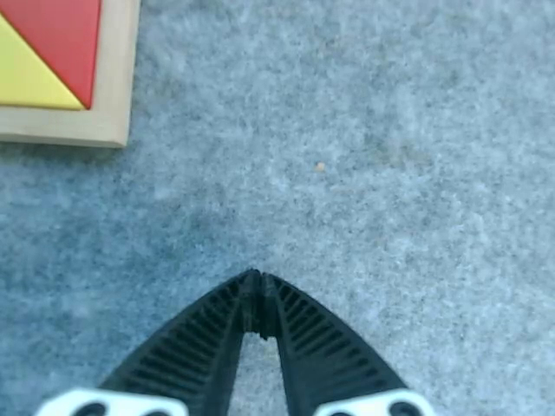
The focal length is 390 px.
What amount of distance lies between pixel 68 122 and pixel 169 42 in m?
0.044

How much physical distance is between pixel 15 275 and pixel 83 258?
0.021 m

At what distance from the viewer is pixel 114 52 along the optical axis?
12.5 cm

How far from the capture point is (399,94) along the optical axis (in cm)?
14.4

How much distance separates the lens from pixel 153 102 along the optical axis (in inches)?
5.31

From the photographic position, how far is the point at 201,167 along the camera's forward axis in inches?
5.27

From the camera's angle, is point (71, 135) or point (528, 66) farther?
point (528, 66)

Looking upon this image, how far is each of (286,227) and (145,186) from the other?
0.049 meters

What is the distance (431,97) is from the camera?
145 millimetres

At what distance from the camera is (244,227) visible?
0.436 feet

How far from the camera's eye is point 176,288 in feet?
0.422

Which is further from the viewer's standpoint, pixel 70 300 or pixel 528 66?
pixel 528 66

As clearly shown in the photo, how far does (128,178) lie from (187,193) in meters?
0.020

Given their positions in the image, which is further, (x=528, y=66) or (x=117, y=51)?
(x=528, y=66)

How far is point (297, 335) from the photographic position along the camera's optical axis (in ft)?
0.318

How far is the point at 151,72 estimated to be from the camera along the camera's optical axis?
0.136 metres

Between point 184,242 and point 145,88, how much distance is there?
0.180ft

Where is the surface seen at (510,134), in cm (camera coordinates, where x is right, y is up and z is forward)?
(8.3, 2.7, 14.6)

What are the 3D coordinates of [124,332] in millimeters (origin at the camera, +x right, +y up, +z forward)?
(-52, -40, 126)

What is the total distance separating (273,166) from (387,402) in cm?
8.4

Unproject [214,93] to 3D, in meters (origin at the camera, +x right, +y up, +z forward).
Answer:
(-0.026, 0.040, 0.137)
